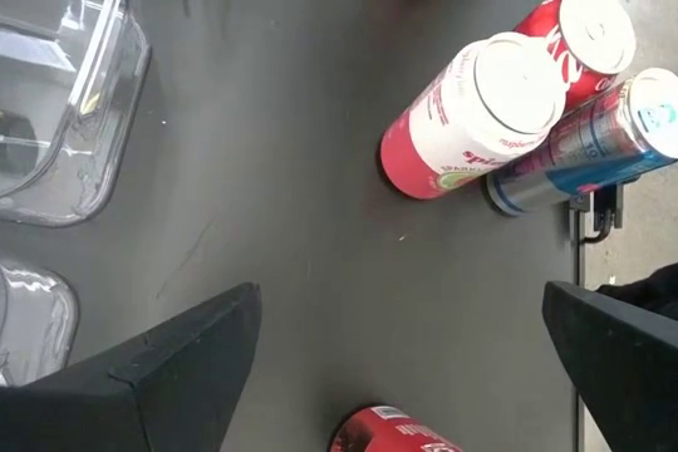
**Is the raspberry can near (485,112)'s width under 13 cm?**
yes

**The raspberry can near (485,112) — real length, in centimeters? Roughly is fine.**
about 12 cm

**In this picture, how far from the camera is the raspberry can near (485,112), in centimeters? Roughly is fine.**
about 20 cm

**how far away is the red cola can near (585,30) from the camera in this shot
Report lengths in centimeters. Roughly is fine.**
about 22 cm

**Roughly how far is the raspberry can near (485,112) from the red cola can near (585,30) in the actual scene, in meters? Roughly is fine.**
about 0.08 m

